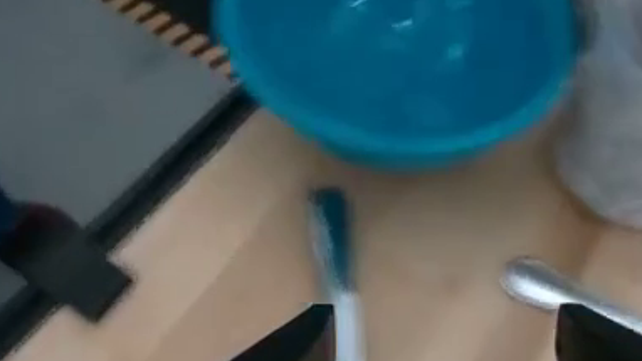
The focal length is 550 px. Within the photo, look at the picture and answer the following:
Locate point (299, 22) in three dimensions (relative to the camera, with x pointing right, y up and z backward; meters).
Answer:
(-0.009, 0.074, -0.269)

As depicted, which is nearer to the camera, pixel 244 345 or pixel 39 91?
pixel 244 345

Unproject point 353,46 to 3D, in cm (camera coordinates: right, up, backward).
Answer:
(1.7, 6.6, -27.9)

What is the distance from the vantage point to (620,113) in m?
0.206

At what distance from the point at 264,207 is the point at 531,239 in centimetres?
12.7

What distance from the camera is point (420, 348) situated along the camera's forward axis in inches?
8.65

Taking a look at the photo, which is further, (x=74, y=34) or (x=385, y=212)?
(x=74, y=34)

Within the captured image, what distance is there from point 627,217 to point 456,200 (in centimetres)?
8.1

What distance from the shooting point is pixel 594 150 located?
230 mm

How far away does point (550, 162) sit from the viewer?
271 mm

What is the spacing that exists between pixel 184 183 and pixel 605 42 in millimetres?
193

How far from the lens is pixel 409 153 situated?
0.636 ft

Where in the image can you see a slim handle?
(342, 345)

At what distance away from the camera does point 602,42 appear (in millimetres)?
210

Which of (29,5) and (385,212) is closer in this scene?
(385,212)

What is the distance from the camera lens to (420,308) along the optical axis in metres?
0.229

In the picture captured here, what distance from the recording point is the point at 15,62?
46.54 inches

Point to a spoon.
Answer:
(592,304)

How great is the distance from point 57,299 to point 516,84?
21.0cm
